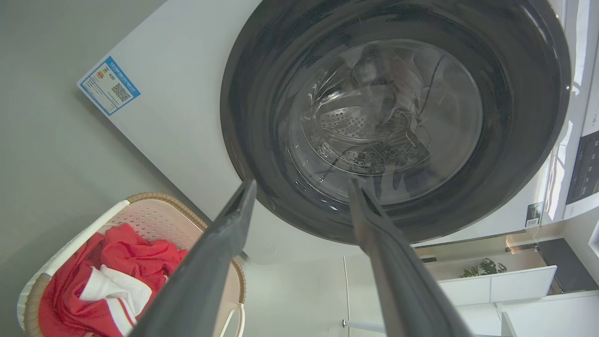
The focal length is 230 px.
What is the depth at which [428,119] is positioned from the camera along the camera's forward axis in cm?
35.7

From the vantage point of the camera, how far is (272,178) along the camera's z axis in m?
0.42

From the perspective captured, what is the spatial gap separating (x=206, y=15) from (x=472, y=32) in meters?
0.33

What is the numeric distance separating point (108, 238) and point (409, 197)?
536mm

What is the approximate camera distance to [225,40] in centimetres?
31.1

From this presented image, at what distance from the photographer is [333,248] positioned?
1.781 ft

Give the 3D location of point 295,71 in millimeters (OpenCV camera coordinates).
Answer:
(-7, -149, 321)

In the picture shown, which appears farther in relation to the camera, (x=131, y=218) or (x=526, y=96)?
(x=131, y=218)

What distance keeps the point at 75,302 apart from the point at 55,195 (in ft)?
0.63

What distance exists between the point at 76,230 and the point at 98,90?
250 mm

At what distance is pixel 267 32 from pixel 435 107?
26.1cm

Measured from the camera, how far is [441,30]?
9.99 inches

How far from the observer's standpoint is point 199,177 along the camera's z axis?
0.47 m

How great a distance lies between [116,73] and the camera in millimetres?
366

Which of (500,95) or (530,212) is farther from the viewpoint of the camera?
(530,212)

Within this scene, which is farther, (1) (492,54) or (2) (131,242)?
(2) (131,242)

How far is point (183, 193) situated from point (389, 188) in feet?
1.46

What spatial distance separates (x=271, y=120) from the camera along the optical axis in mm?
367

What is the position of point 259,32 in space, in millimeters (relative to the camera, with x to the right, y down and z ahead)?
(-52, -184, 285)

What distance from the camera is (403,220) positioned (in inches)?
18.03

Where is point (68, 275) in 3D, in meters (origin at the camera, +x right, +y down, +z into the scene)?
(-0.330, 0.140, 0.304)
